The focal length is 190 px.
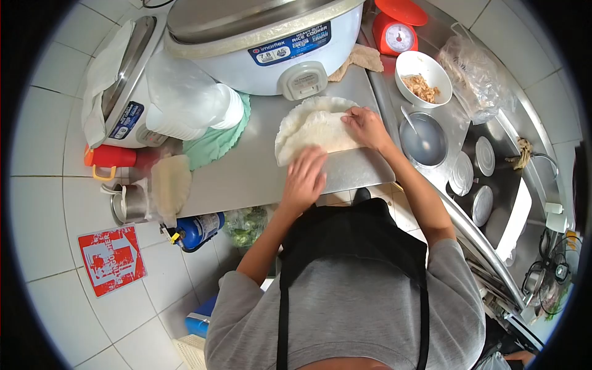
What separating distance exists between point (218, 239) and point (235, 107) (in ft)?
3.33

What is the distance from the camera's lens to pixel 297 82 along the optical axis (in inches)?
12.70

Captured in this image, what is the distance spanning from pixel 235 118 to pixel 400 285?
0.48 metres

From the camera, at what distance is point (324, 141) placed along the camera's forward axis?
0.41 meters

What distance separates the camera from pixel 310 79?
1.064 feet

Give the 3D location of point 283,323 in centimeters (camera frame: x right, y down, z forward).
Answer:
(-1.8, 15.3, 17.6)

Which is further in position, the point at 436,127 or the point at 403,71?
the point at 403,71

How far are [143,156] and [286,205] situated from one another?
2.226 ft

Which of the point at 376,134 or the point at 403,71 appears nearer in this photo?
the point at 376,134

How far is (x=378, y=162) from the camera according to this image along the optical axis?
42.4 cm

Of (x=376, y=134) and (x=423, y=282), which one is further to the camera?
(x=376, y=134)

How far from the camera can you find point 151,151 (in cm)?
60.5

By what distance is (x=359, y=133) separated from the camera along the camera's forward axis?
36.0 centimetres

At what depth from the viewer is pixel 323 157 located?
1.240 feet

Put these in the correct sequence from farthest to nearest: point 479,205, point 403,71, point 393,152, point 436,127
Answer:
point 479,205, point 403,71, point 436,127, point 393,152

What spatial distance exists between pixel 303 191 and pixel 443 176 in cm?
42.8

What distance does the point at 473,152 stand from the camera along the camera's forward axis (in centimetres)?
53.3

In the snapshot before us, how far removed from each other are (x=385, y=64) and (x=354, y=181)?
0.36m

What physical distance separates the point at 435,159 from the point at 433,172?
46mm

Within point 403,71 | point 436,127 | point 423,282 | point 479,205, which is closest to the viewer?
point 423,282

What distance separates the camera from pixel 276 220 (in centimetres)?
37.6

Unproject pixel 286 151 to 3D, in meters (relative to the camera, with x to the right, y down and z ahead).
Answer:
(-0.030, -0.086, 0.423)

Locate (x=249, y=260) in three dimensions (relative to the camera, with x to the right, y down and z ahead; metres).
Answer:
(-0.103, 0.146, 0.364)
